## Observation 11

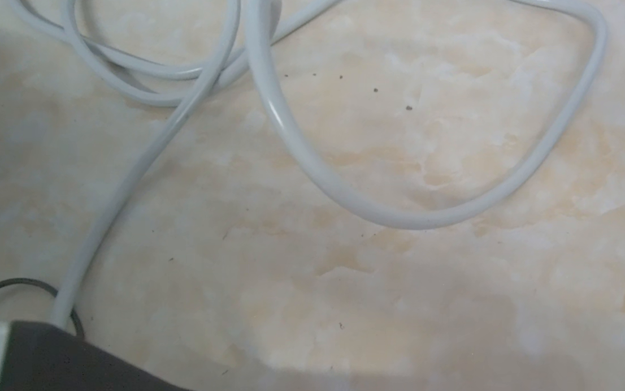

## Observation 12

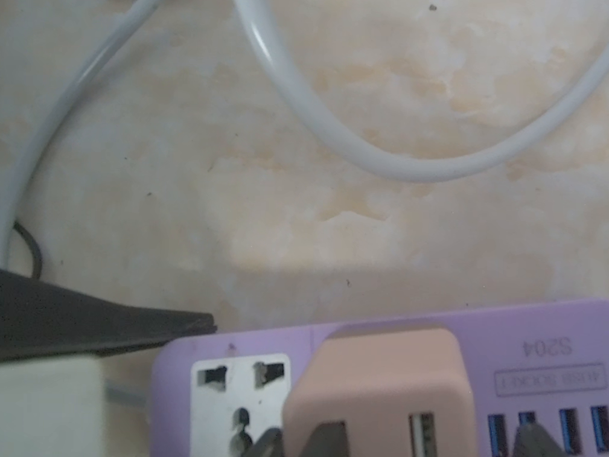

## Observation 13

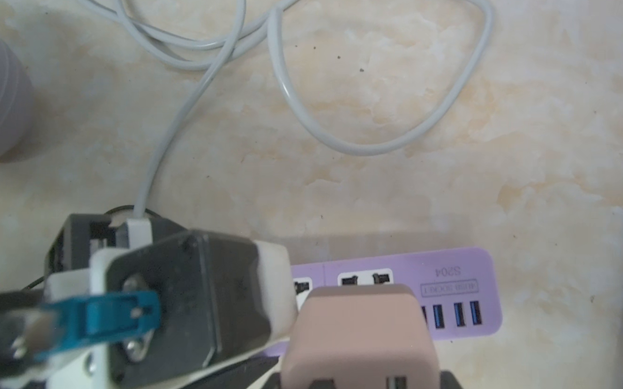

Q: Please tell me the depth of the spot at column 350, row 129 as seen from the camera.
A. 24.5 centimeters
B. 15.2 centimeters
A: A.
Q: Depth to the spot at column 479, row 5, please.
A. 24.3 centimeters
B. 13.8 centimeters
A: A.
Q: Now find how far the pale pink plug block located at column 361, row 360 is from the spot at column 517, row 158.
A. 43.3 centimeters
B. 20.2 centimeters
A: B.
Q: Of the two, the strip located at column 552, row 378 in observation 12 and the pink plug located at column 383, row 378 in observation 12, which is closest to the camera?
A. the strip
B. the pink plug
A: B.
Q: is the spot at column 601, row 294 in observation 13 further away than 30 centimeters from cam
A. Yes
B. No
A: B.
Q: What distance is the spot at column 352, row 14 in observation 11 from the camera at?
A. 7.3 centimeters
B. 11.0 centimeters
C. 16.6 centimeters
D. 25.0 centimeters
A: D.
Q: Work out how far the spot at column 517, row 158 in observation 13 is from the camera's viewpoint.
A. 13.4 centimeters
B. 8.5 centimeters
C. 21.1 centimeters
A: C.
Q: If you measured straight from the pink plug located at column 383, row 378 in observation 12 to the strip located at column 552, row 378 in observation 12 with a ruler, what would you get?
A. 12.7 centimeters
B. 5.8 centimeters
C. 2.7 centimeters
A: B.
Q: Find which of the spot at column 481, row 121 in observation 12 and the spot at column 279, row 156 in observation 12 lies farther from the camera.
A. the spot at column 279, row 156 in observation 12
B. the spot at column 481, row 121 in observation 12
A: A.
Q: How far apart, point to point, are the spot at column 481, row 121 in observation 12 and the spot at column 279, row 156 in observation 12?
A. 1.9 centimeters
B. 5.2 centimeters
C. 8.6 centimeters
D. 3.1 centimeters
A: C.
